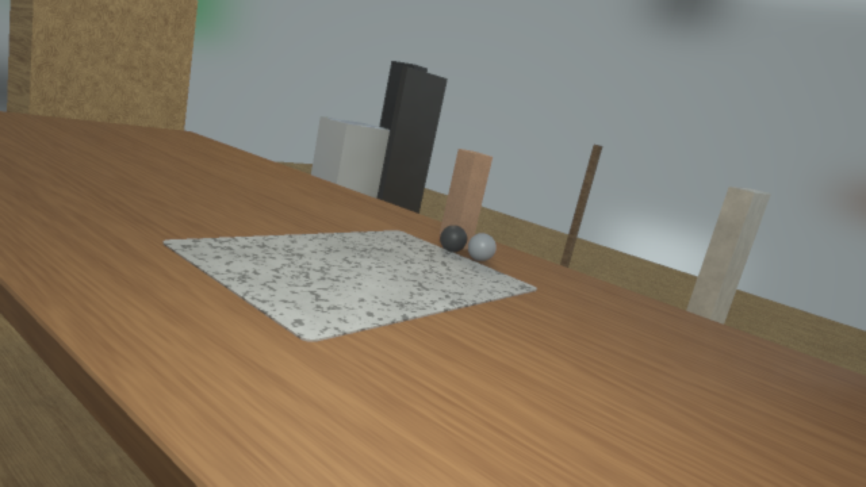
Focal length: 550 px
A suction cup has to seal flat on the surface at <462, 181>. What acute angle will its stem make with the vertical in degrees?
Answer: 89
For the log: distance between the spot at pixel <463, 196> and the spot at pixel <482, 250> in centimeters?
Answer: 9.7
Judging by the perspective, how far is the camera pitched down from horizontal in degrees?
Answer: 13
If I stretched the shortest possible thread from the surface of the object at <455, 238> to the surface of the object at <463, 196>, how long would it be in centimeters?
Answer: 0.8
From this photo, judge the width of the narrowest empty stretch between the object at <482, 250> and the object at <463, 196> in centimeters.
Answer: 3.6
